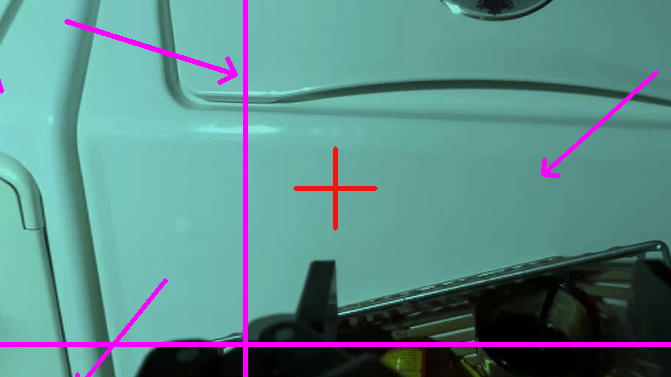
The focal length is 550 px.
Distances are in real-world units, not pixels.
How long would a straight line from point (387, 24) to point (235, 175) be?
As the crow flies, point (387, 24) to point (235, 175) is 178 mm.
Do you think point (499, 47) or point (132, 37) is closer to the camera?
Between point (499, 47) and point (132, 37), the lens is nearest to point (499, 47).
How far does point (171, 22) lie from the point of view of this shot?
Relative to the camera, point (171, 22) sits at a depth of 494 mm.
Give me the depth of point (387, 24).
The camera sees point (387, 24) at a depth of 453 mm.
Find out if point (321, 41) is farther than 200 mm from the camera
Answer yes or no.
yes
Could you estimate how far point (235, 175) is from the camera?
The camera is separated from point (235, 175) by 475 mm.
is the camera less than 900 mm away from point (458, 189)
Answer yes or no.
yes
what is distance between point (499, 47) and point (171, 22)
The distance of point (499, 47) from point (171, 22) is about 280 mm.
